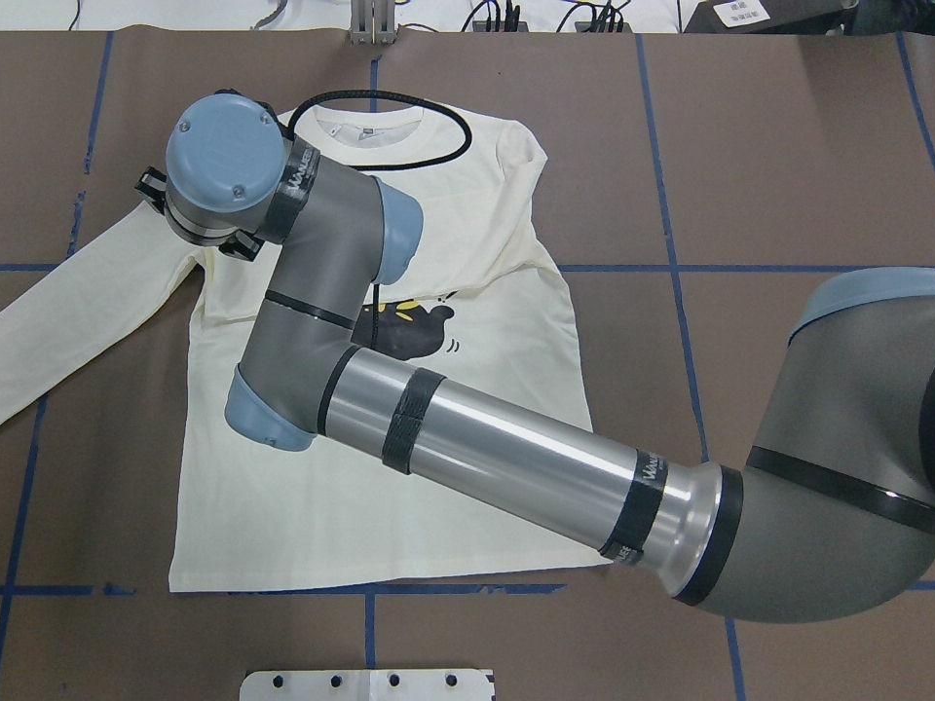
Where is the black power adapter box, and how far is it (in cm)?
(757, 17), 111.6 cm
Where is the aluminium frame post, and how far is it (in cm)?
(372, 21), 98.9 cm
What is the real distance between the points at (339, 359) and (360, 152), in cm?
53.8
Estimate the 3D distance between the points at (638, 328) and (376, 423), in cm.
51.3
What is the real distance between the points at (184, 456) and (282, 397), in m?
0.36
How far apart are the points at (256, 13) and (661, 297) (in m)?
0.85
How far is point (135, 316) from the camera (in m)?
0.86
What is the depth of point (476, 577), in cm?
76.2
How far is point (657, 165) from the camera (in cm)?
96.9
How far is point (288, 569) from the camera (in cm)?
76.3
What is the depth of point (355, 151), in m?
0.96
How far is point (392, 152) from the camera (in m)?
0.96
